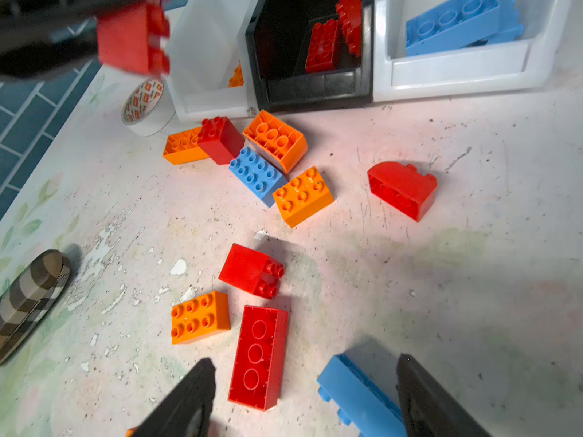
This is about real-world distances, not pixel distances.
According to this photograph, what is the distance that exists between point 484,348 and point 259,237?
194 mm

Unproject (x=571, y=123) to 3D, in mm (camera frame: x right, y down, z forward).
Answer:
(213, -68, 183)

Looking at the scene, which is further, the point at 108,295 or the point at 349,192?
the point at 108,295

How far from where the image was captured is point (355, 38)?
10.67 inches

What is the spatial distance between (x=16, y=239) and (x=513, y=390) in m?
0.673

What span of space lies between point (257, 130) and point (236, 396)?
21.9 cm

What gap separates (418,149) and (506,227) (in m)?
0.090

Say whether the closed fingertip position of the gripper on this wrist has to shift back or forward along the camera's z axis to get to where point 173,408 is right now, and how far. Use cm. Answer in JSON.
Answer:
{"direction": "back", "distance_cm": 2.5}

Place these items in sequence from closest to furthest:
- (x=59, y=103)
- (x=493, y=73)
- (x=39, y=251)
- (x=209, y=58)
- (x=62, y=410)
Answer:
(x=493, y=73)
(x=62, y=410)
(x=209, y=58)
(x=39, y=251)
(x=59, y=103)

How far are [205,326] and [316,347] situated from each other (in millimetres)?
94

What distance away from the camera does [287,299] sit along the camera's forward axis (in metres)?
0.214

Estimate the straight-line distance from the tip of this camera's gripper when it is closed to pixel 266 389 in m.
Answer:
0.100

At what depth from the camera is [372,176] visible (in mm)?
194

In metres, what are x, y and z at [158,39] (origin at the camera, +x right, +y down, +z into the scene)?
(-0.063, -0.080, 0.122)

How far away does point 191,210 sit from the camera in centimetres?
30.2

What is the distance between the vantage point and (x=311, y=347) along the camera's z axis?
0.192 metres

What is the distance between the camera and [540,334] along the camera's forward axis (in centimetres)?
14.5

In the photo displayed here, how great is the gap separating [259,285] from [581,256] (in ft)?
0.721

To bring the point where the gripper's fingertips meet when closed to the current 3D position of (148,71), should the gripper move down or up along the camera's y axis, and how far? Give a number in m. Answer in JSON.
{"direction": "up", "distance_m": 0.120}

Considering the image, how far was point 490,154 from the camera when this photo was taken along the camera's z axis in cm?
19.7

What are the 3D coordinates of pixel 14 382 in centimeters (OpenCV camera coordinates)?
(-33.9, 18.7, 30.4)

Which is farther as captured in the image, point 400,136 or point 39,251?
point 39,251

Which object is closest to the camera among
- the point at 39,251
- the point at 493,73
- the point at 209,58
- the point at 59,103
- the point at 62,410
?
the point at 493,73

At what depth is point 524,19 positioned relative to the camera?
0.640ft

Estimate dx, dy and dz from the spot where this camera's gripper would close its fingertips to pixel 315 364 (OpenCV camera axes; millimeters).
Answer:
(15, 52, 93)

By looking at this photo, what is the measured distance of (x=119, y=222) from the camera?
1.132 feet

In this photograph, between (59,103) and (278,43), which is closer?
(278,43)
